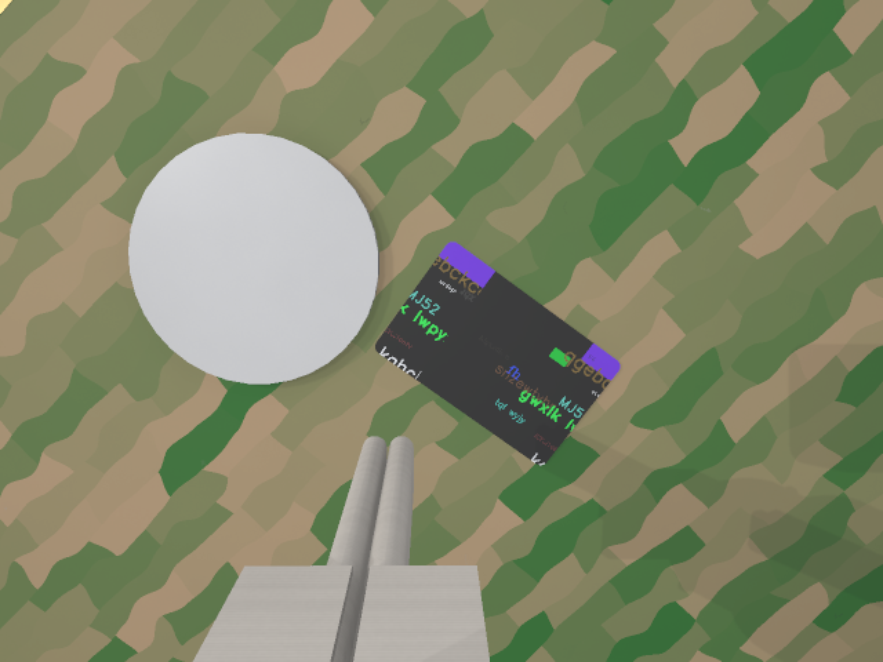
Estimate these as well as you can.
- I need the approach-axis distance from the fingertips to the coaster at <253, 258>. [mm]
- 97 mm
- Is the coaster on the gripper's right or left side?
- left
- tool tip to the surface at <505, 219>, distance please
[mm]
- 123 mm
